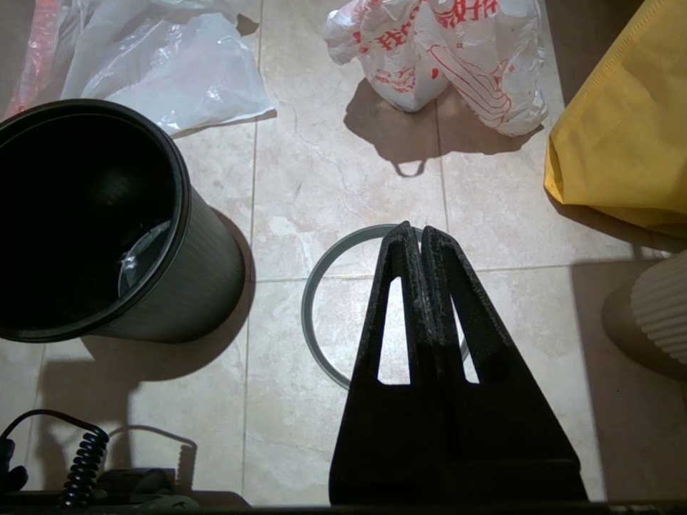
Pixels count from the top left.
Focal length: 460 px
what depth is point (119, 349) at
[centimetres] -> I'd estimate 71.0 centimetres.
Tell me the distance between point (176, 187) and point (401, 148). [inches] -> It comes to 15.5 inches.
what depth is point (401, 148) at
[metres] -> About 0.753 metres from the camera.
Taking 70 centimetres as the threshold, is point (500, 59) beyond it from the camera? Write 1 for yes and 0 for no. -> 0
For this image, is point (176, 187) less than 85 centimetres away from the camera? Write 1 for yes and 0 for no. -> 1
